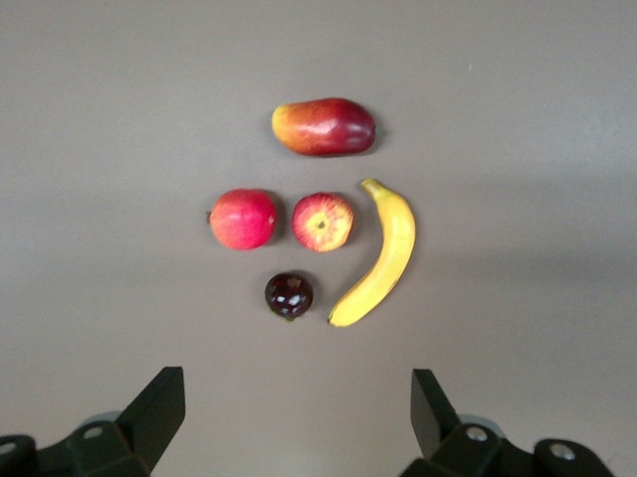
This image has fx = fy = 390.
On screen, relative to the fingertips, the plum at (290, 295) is higher.
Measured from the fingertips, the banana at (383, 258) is 31.3 centimetres away.
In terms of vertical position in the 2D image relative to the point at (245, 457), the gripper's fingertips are further up.
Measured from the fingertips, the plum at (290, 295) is 30.9 centimetres away.
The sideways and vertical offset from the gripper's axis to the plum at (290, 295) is 2.9 centimetres left and 2.9 centimetres down.
